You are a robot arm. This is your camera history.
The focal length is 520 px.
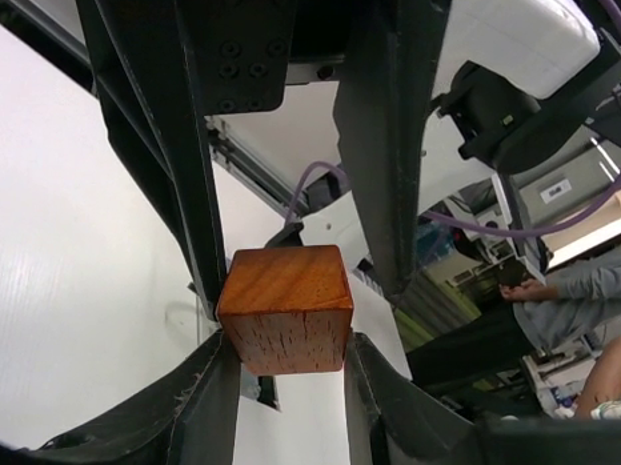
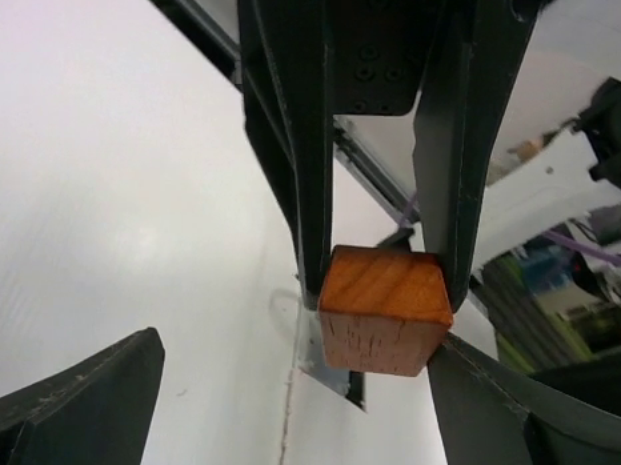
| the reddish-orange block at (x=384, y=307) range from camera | 0.117m. |
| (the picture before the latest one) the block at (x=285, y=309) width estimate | 0.031m. |
